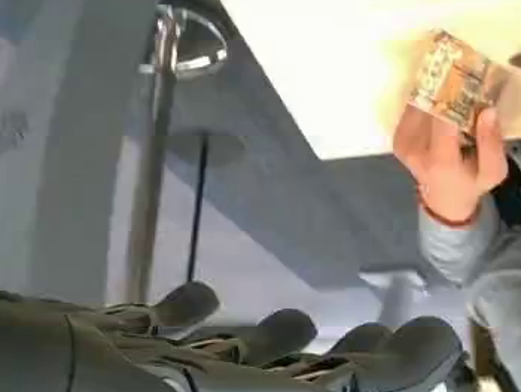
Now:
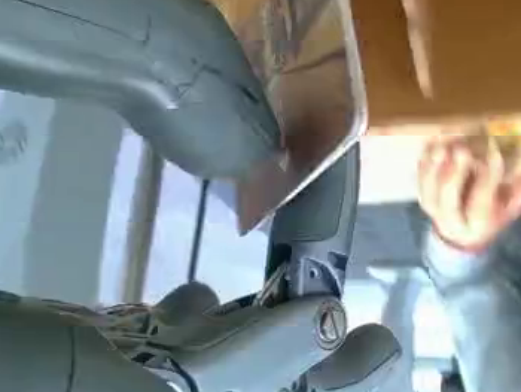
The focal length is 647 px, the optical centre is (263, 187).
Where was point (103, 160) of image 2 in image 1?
[107, 150]
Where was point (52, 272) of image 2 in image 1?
[59, 266]
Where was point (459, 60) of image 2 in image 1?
out of view
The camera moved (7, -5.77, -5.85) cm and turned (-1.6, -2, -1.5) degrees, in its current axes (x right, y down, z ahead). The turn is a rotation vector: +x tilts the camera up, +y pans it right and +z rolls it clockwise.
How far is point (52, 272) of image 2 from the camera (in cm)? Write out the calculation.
In image 1: (59, 266)
Lens distortion: small
With the camera's turn undone = (59, 266) rotated by (1.6, 2, 1.5) degrees = (82, 242)
Shift in x = 82 − 52 = 30 px
Pixels from centre = 82 − 263 = -181 px
Depth = (focal length × move right − pixels from centre × move ahead) ÷ shift = (647 × 7 − (-181) × (-5.85)) ÷ 30 = (4529 − 1058.85) ÷ 30 = 3470.15 ÷ 30 = 115.7 cm
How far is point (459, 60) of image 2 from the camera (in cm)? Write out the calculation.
In image 1: out of view, so can't triangulate
Depth by eye ≈ 20.3 cm
